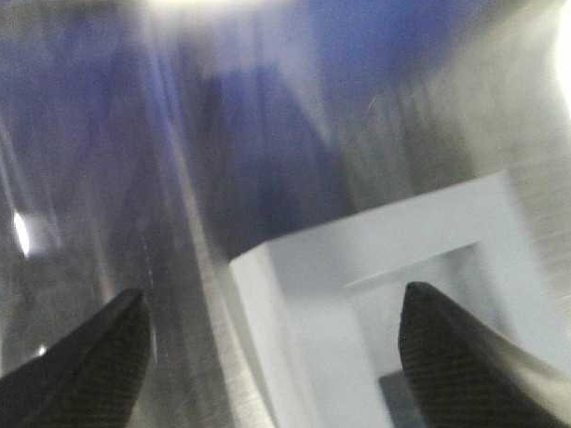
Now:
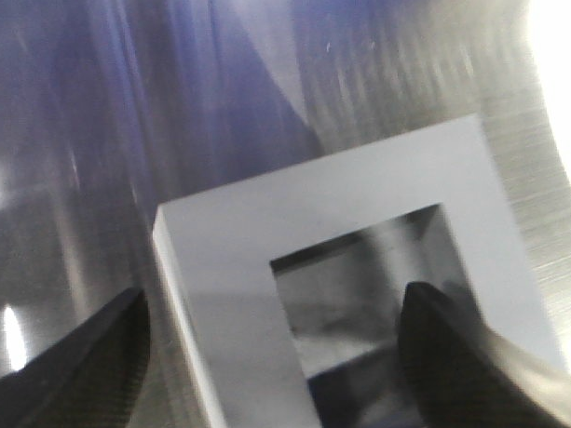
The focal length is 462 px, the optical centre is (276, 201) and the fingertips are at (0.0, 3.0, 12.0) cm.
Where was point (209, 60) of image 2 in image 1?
[255, 122]
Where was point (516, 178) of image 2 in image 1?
[541, 217]
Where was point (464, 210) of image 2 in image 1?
[496, 248]
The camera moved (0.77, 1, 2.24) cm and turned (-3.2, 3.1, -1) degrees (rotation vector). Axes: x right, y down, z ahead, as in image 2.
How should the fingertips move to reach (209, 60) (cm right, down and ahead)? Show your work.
In image 1: (255, 122)
Lens distortion: small
Without the rotation = (255, 122) rotated by (3.2, -3.1, 1) degrees = (231, 94)
Parallax in y = 94 - 60 = 34 px
Pixels from centre = 94 - 201 = -107 px
Depth = (focal length * move down - pixels from centre * move ahead) / parallax = (462 * 1 - (-107) * 2.24) / 34 = (462 - (-239.68)) / 34 = 701.68 / 34 = 20.6 cm
Right of the camera = (x - centre x) * depth / focal length = (209 - 276) * 20.6 / 462 = -3.0 cm
Down from the camera = (y - centre y) * depth / focal length = (60 - 201) * 20.6 / 462 = -6.3 cm
Offset = (right, down, depth) - fingertips = (-3.0, -6.3, 20.6) - (0.0, 3.0, 12.0) = (-3.0, -9.3, 8.6) cm
Would closing now pinch that exact spot? no
